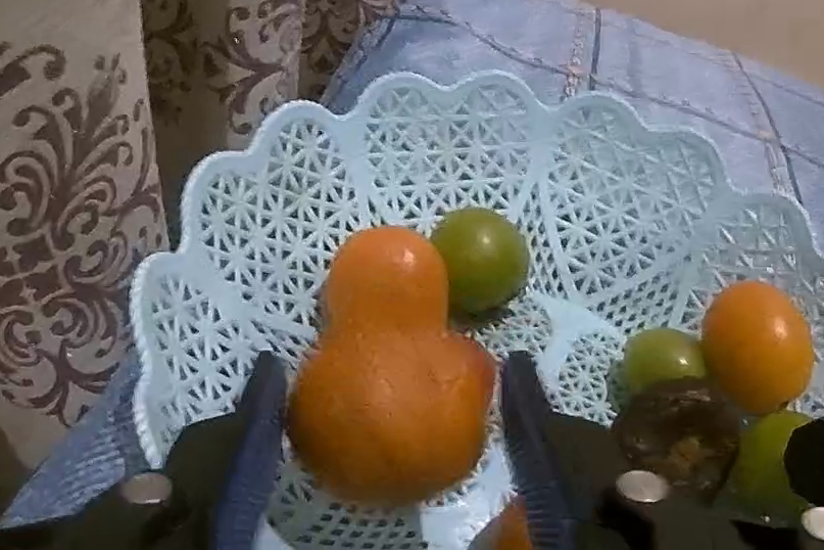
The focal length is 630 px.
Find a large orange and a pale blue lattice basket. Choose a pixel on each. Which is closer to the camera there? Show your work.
Large orange: pixel (386, 416), depth ≈ 9.5 cm
Pale blue lattice basket: pixel (636, 222), depth ≈ 22.7 cm
Compare the depths: 9.5 < 22.7
Closer: large orange
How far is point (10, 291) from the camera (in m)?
0.149
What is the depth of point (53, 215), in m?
0.147
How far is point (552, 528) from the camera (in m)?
0.079
